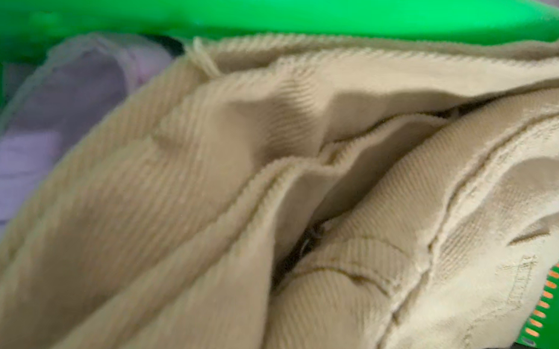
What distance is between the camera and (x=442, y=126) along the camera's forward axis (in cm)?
11.8

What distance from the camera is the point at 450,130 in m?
0.112

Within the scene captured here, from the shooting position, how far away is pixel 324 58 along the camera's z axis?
8.7 cm

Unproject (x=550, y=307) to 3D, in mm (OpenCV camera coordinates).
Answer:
(176, 81, 270)

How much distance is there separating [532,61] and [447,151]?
4.2 centimetres

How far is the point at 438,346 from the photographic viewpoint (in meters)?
0.185

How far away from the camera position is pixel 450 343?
19.2cm

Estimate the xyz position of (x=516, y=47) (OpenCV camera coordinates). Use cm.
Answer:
(6.8, -3.4, 11.7)

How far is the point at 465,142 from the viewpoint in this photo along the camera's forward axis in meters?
0.109

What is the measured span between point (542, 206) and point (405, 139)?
2.63 inches

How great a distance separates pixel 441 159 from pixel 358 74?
0.102 ft

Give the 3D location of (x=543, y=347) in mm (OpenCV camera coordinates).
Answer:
(175, 108, 277)

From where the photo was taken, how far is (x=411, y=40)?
102mm

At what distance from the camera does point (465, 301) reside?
17.7 centimetres

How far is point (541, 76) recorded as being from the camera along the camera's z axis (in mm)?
122

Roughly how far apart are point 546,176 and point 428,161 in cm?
6.3
